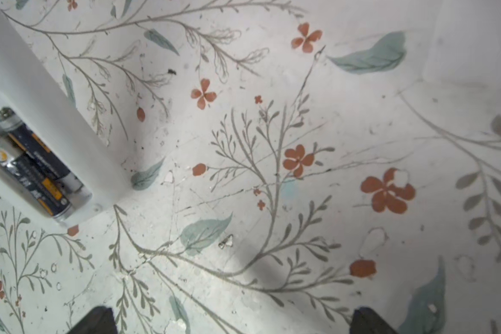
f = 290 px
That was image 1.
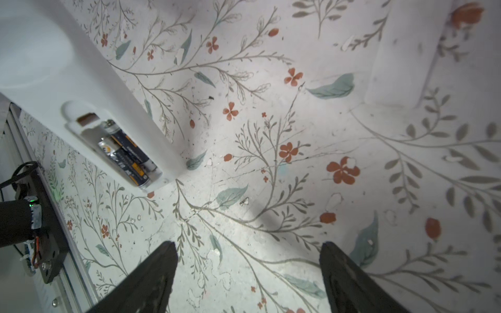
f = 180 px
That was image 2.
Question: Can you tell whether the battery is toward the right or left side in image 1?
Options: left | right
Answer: left

